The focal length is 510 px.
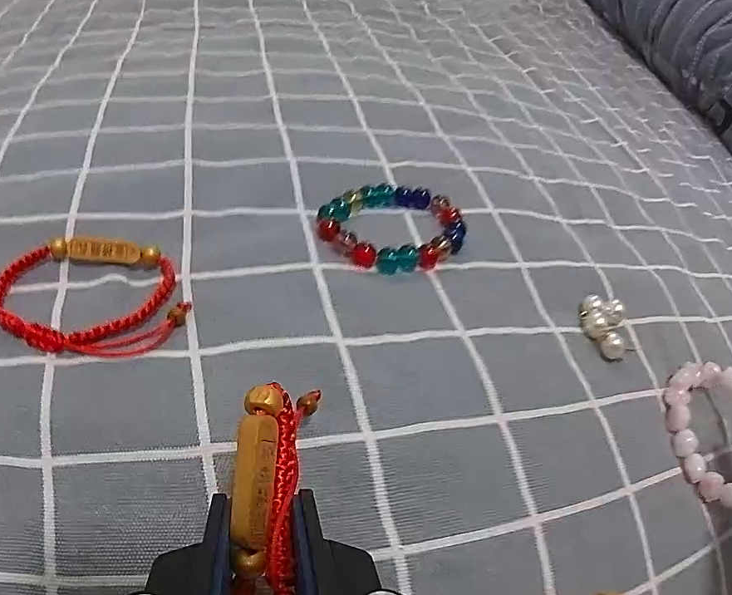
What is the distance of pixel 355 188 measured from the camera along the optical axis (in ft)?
0.783

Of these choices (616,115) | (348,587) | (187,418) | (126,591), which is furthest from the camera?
(616,115)

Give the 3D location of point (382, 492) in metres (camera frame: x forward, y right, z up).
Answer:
(0.142, 0.006, -0.056)

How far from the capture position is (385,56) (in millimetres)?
375

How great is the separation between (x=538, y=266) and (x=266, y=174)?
13.4cm

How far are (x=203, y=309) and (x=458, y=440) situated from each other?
97mm

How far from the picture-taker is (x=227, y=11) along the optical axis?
388 mm

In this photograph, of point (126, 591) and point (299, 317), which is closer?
point (126, 591)

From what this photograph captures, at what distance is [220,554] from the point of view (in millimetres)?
79

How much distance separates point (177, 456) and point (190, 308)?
5.6cm

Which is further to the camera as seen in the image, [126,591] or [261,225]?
[261,225]

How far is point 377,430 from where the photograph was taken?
6.09 inches

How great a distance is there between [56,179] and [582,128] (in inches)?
15.09

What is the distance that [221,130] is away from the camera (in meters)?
0.251

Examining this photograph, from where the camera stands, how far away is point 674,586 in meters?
0.148

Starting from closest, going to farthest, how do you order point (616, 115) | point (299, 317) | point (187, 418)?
point (187, 418)
point (299, 317)
point (616, 115)

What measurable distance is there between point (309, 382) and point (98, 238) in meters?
0.102

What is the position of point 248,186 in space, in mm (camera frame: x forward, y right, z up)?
(222, -50, 51)

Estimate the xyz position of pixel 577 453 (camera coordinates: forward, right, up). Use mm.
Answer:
(170, 79, -52)

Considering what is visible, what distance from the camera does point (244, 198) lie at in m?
0.216

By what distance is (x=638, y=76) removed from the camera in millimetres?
608

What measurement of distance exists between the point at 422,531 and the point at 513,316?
10.2 cm

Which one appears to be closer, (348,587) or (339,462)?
(348,587)
